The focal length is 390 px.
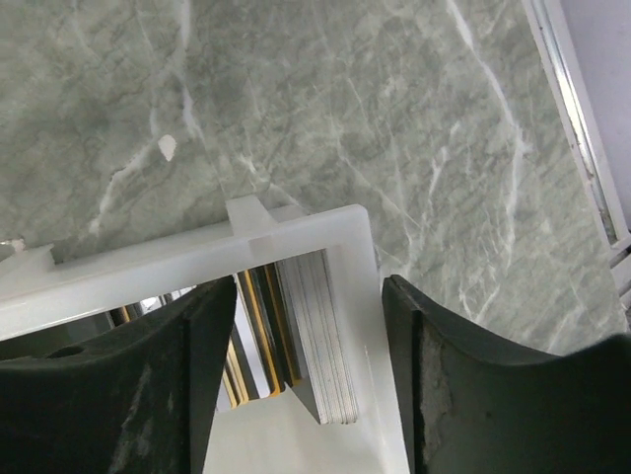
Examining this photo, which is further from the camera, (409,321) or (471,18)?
(471,18)

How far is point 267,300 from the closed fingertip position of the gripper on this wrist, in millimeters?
22

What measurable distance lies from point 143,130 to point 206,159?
29 millimetres

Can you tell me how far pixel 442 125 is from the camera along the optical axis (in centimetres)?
20.8

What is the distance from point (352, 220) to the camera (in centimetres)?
13.5

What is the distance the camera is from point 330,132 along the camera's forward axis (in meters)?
0.193

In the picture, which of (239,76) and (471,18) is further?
(471,18)

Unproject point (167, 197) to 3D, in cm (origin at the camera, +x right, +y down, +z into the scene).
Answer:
(-7.2, -1.7, 17.9)

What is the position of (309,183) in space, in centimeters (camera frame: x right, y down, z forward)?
(-0.7, -2.6, 19.6)

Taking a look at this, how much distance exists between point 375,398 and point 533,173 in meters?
0.169

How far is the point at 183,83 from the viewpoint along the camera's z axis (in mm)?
170

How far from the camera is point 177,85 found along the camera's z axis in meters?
0.169

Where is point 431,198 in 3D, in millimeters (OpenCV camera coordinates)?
(61, -20, 217)

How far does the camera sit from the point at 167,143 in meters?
0.173

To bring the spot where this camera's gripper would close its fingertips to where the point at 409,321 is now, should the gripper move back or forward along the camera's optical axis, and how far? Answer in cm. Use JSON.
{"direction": "back", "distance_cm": 4.5}

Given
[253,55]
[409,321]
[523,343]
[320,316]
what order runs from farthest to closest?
1. [523,343]
2. [253,55]
3. [320,316]
4. [409,321]

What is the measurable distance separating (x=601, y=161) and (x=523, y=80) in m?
0.101

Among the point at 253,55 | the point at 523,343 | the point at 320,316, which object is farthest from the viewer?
the point at 523,343

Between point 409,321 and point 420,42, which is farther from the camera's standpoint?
point 420,42

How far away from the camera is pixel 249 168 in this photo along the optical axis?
186 mm

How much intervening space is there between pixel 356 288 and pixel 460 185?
0.376 ft

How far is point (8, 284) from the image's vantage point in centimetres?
13.7

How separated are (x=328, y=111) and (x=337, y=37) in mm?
34

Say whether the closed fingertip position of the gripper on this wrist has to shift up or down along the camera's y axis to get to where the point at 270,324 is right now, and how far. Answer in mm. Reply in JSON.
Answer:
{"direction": "down", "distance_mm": 20}

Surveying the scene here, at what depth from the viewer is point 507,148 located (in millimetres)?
223

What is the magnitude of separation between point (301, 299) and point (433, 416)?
0.075m

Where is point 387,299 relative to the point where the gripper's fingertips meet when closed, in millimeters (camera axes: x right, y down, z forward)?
(26, 6, -12)
